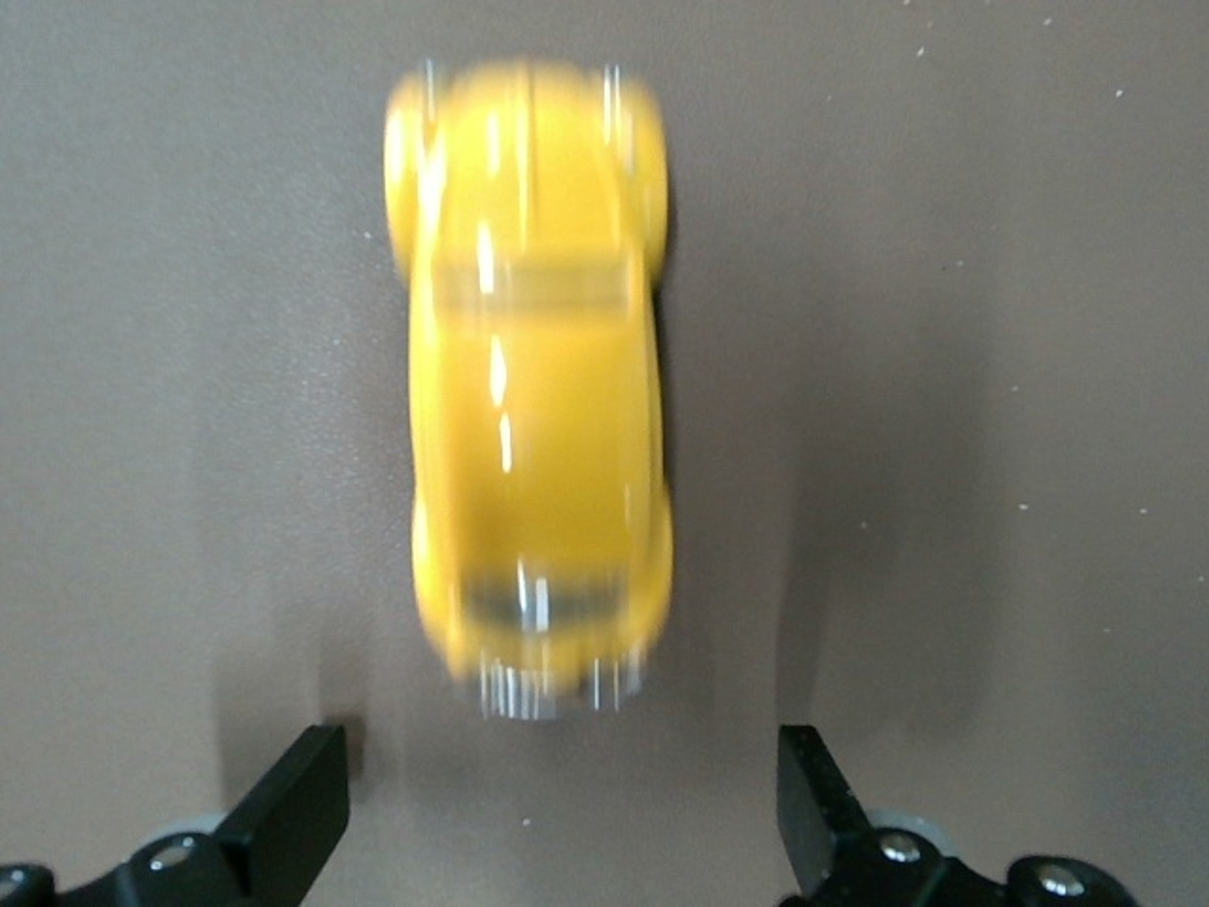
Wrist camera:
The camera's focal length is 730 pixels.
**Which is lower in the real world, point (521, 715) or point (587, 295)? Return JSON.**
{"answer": "point (521, 715)"}

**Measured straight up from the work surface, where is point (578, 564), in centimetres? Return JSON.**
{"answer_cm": 2.8}

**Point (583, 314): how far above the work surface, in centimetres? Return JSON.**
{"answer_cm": 2.8}

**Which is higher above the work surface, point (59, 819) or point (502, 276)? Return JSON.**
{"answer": "point (502, 276)"}

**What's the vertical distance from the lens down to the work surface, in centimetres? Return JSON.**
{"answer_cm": 14.2}

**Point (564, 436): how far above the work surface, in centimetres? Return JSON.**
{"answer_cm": 3.0}

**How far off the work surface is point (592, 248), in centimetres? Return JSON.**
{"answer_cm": 2.8}

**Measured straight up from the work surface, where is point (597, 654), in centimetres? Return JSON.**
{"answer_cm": 2.6}

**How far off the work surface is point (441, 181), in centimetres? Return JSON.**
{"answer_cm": 2.5}

